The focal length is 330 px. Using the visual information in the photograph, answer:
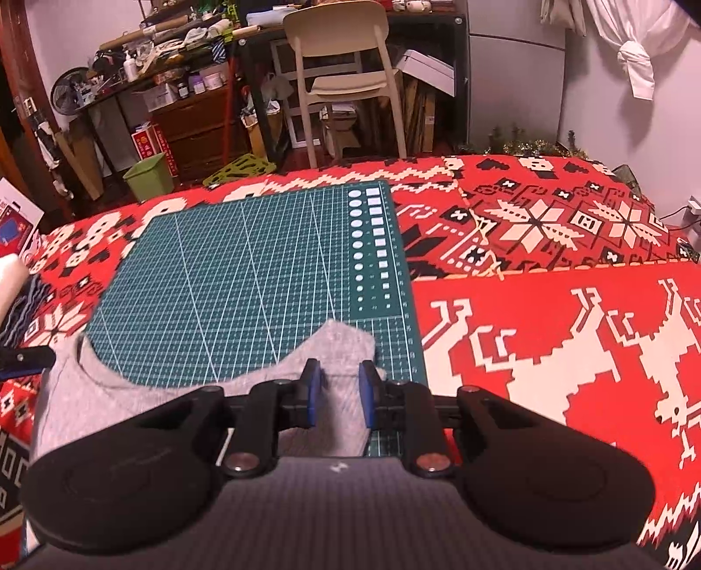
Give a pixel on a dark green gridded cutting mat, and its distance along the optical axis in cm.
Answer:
(245,281), 25.5 cm

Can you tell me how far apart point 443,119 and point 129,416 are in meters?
1.679

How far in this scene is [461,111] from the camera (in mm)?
1250

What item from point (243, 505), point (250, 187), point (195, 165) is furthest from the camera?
point (195, 165)

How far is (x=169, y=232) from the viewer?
334 mm

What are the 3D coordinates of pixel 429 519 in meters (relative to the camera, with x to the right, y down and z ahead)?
(0.014, 0.036, 0.040)

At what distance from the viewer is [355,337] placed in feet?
0.587

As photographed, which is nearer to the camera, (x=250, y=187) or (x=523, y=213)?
(x=523, y=213)

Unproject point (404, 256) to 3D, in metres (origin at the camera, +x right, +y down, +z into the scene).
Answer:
(0.052, -0.025, 0.248)

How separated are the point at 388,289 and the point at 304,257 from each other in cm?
7.9

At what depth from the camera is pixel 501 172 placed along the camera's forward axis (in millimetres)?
327

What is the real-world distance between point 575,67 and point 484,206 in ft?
4.838

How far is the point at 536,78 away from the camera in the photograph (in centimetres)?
102.4

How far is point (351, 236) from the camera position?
0.276 meters

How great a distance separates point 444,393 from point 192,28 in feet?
6.403

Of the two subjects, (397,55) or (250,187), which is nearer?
(250,187)

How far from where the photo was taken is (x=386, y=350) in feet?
0.630

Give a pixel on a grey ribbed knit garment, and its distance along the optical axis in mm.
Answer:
(104,395), 170 mm

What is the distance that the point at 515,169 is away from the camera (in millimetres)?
329
